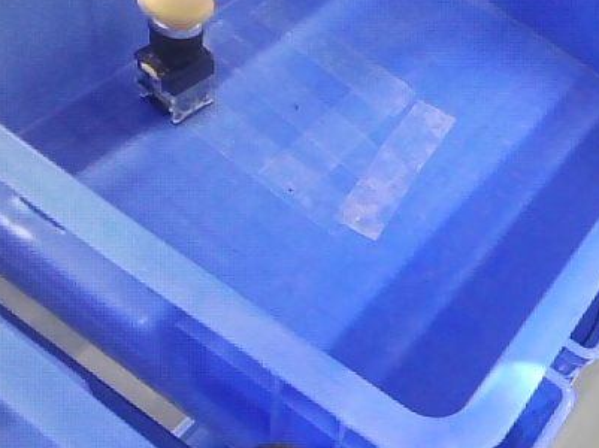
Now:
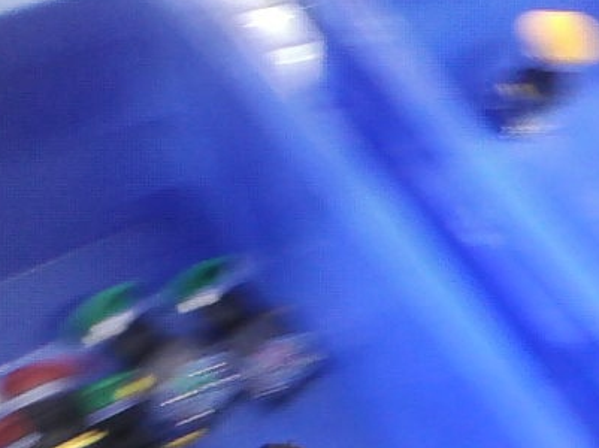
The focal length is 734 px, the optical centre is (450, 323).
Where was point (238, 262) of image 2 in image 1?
out of view
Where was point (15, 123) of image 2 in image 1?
out of view
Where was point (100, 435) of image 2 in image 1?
out of view
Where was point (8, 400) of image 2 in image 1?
out of view
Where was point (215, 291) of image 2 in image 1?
out of view
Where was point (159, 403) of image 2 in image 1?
out of view
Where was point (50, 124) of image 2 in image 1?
out of view
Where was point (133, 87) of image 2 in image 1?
out of view
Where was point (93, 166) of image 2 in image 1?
out of view
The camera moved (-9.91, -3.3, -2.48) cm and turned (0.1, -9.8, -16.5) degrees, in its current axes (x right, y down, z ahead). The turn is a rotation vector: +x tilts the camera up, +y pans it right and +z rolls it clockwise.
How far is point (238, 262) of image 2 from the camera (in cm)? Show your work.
In image 1: out of view, so can't triangulate
Estimated depth ≈ 36.6 cm
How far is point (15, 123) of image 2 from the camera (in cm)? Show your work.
In image 1: out of view, so can't triangulate
Estimated depth ≈ 29.1 cm
